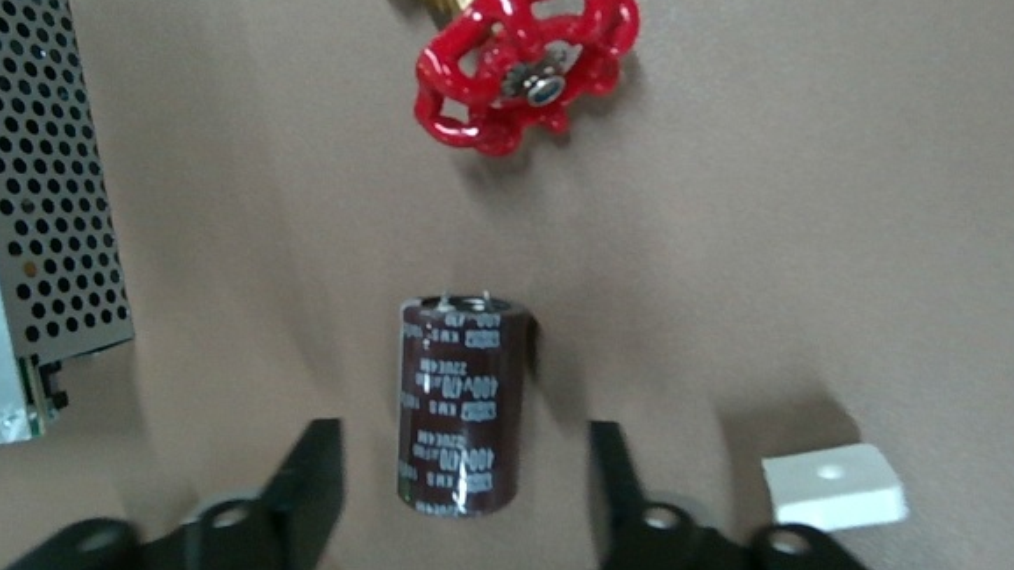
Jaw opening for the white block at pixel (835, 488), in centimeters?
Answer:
It's about 2.6 centimeters across.
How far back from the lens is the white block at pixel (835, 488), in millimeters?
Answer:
Around 142 millimeters.
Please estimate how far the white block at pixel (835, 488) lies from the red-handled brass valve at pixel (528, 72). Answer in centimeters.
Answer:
They're about 10.8 centimeters apart.
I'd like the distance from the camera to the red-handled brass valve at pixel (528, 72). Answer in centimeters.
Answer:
The depth is 13.9 centimeters.
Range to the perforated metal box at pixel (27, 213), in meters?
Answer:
Approximately 0.171 meters.
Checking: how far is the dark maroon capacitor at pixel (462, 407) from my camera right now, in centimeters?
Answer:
It's roughly 15.0 centimeters from the lens.
